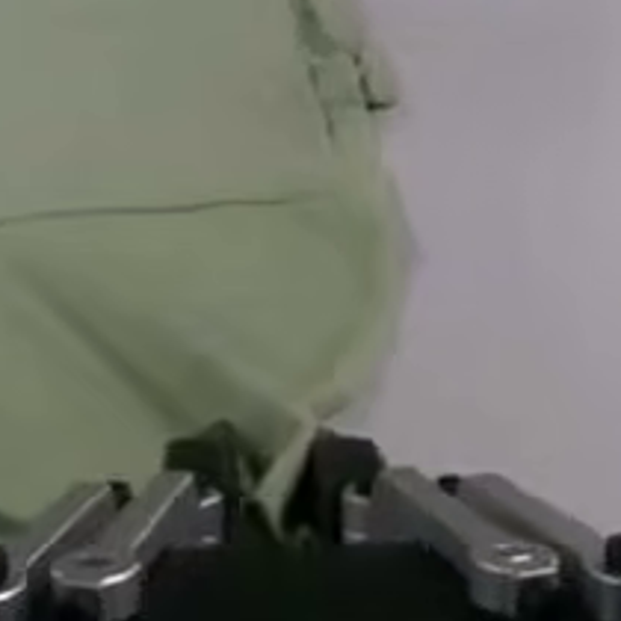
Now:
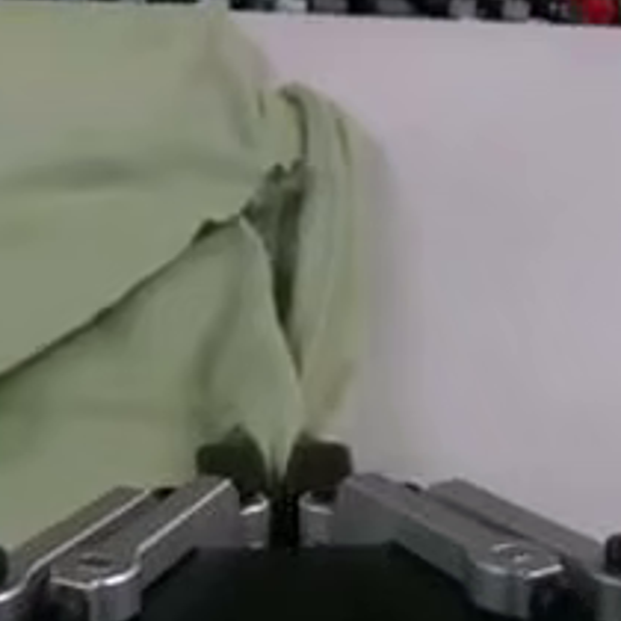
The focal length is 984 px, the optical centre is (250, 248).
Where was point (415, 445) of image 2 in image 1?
[379, 141]
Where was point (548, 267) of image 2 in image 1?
[469, 69]
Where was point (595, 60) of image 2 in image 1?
out of view
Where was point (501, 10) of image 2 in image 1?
out of view
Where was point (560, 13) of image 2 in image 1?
out of view
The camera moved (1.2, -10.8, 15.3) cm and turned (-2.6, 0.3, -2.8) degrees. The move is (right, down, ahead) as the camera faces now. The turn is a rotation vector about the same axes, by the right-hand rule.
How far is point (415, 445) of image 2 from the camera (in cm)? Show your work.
In image 1: (379, 141)
Lens distortion: small
Without the rotation = (379, 141) rotated by (2.6, -0.3, 2.8) degrees = (381, 102)
Parallax in y = 102 - 445 = -343 px
Pixels from centre = 102 - 248 = -146 px
Depth = (focal length * move down - pixels from centre * move ahead) / parallax = (984 * (-10.8) - (-146) * 15.3) / (-343) = (-10627.2 - (-2233.8)) / (-343) = -8393.4 / (-343) = 24.5 cm
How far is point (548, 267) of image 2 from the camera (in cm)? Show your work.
In image 1: (469, 69)
Lens distortion: small
Without the rotation = (469, 69) rotated by (2.6, -0.3, 2.8) degrees = (475, 34)
Parallax in y = 34 - 267 = -233 px
Pixels from centre = 34 - 248 = -214 px
Depth = (focal length * move down - pixels from centre * move ahead) / parallax = (984 * (-10.8) - (-214) * 15.3) / (-233) = (-10627.2 - (-3274.2)) / (-233) = -7353 / (-233) = 31.6 cm
